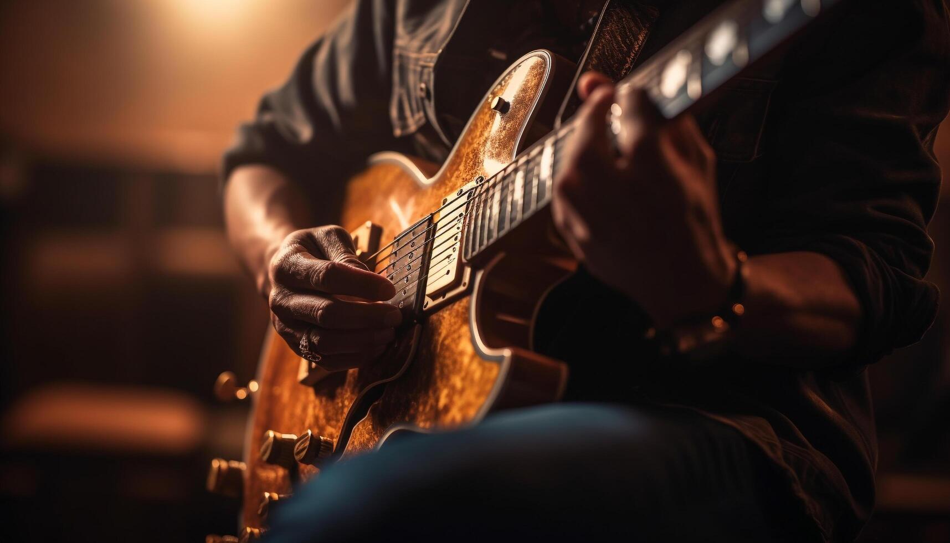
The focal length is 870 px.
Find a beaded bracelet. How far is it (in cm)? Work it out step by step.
Pixel: (706, 328)
Edge pixels: (673, 358), (748, 259)
Size in pixels = √((748 − 673)² + (358 − 259)²) = 124 px
Real size ≈ 6.8 cm
Depth = focal length × real size ÷ size in pixels = 870 × 6.8 ÷ 124 = 47.7 cm
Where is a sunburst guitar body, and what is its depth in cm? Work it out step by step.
Pixel: (432, 294)
Edge pixels: (261, 526), (573, 73)
Size in pixels = √((573 − 261)² + (526 − 73)²) = 550 px
Real size ≈ 39.9 cm
Depth = focal length × real size ÷ size in pixels = 870 × 39.9 ÷ 550 = 63.1 cm
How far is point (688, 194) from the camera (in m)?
0.462
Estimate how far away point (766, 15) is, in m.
0.441
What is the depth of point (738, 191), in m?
0.638
